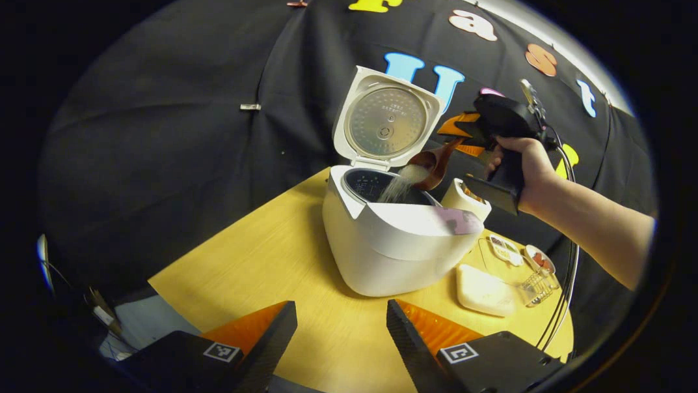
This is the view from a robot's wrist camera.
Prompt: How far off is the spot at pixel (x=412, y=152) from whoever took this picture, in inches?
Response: 20.4

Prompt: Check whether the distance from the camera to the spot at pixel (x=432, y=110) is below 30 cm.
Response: No.

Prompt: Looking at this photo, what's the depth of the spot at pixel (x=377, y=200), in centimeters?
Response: 53.5

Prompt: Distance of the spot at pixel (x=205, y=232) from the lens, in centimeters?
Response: 75.1

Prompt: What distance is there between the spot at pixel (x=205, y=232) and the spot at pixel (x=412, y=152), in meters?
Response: 0.890

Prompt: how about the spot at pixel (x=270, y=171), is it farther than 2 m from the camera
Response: No.

